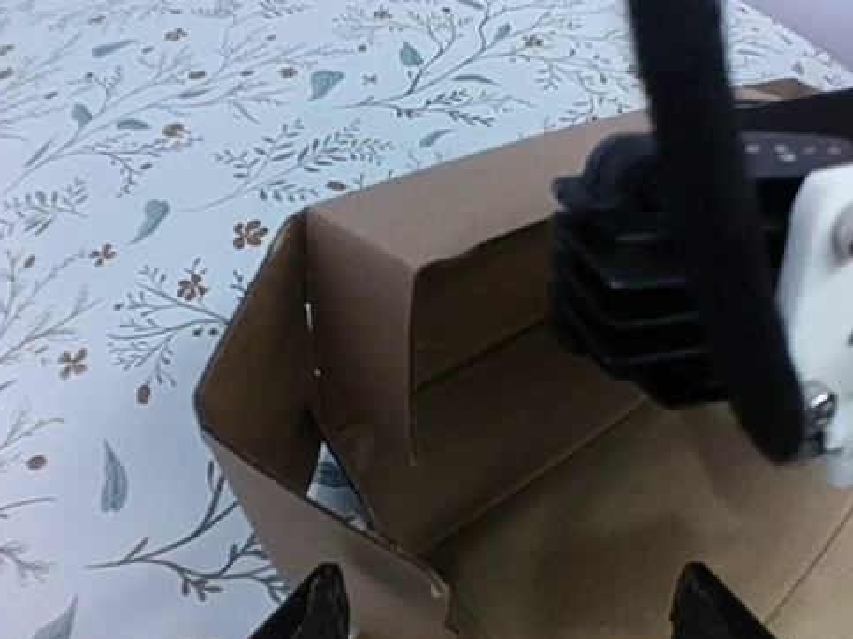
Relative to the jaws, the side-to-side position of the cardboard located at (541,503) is 1.0 centimeters to the right.
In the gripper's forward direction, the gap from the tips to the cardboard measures 8.2 centimeters.
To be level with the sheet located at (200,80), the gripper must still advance 26.5 centimeters.
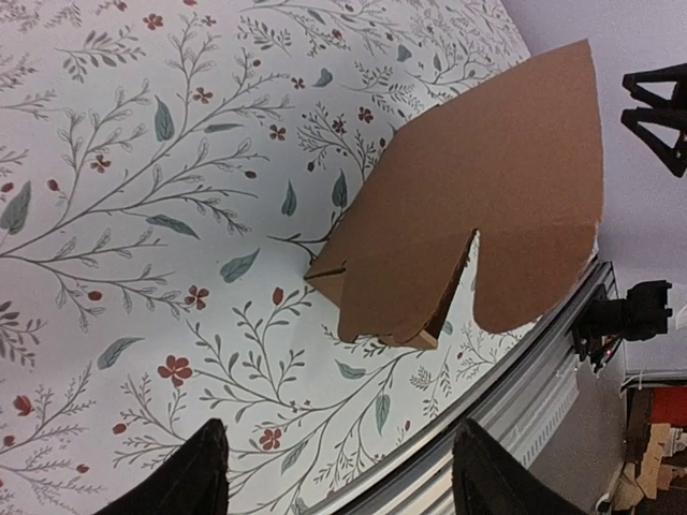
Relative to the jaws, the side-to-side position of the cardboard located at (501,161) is 7.5 centimeters to the right.
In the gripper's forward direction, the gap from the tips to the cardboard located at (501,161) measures 9.8 centimeters.
